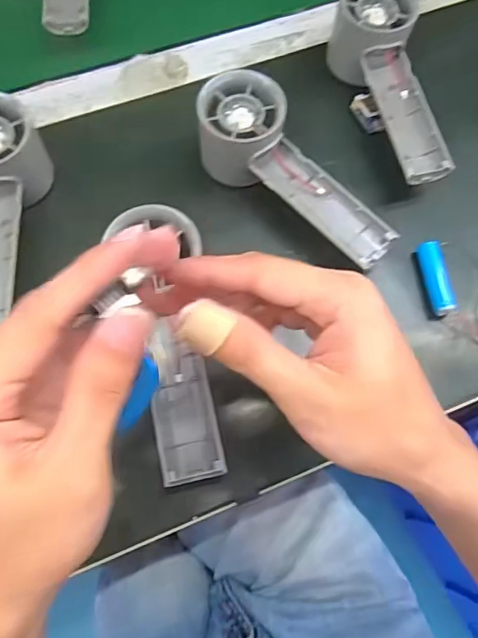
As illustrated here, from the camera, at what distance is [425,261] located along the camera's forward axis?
34.5 centimetres

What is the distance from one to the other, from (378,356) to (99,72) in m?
0.337

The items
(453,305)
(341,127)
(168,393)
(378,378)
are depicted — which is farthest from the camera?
(341,127)

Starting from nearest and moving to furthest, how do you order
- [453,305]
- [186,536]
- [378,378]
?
[378,378]
[453,305]
[186,536]

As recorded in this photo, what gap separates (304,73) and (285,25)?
0.164 ft

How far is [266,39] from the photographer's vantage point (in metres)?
0.410

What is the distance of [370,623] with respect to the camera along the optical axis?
401mm

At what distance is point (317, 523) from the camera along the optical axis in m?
0.415

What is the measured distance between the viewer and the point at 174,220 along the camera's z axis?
29.6cm

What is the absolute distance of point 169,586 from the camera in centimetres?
42.8

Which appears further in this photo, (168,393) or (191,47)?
(191,47)

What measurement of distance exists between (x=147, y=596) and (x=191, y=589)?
0.122 ft

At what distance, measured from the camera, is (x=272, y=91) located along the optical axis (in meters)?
0.329

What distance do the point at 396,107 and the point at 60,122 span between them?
25.2 centimetres

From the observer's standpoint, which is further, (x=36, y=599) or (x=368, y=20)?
(x=368, y=20)

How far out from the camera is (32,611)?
0.596ft

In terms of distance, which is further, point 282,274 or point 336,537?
point 336,537

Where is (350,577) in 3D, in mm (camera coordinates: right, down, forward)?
(87, 203, 393)

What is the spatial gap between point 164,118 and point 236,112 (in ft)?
0.281

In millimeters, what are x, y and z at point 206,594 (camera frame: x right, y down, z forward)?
(-28, 237, 428)

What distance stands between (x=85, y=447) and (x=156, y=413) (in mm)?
120

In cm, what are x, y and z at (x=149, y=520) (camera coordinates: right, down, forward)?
(-5.3, 12.0, 29.6)

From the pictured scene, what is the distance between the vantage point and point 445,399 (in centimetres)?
32.0
